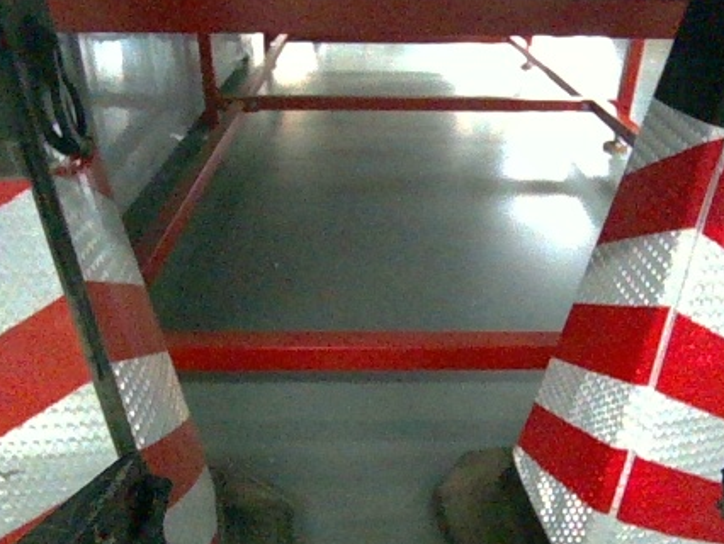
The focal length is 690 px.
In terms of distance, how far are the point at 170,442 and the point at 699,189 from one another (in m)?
0.444

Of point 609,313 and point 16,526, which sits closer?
point 16,526

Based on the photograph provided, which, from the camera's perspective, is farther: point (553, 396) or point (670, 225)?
point (553, 396)

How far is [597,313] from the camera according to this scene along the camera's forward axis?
0.602 m

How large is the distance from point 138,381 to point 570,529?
0.403m

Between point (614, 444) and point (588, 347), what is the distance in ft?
0.302

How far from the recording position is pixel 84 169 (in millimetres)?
463

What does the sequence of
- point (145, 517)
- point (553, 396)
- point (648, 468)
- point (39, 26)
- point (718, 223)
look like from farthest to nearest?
point (553, 396) > point (648, 468) > point (718, 223) > point (39, 26) > point (145, 517)

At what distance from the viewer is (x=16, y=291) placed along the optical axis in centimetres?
43.0

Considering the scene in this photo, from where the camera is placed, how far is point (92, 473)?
0.471m

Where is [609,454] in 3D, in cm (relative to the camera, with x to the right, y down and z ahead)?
(20.9, 15.5, 56.5)

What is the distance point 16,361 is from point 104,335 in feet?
0.186

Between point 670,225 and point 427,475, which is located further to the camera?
point 427,475

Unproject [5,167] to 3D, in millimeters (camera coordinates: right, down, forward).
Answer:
(-206, -60, 408)

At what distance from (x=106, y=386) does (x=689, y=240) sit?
1.382 feet

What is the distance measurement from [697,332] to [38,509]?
502 millimetres

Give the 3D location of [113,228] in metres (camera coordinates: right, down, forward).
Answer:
(-0.178, -0.030, 0.500)

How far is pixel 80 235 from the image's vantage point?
0.445 m

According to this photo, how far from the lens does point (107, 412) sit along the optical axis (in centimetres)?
45.6

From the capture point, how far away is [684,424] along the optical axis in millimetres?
546

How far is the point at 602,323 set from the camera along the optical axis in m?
0.590

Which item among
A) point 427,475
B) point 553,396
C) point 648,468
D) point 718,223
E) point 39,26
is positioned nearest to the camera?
point 39,26

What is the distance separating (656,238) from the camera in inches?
20.66
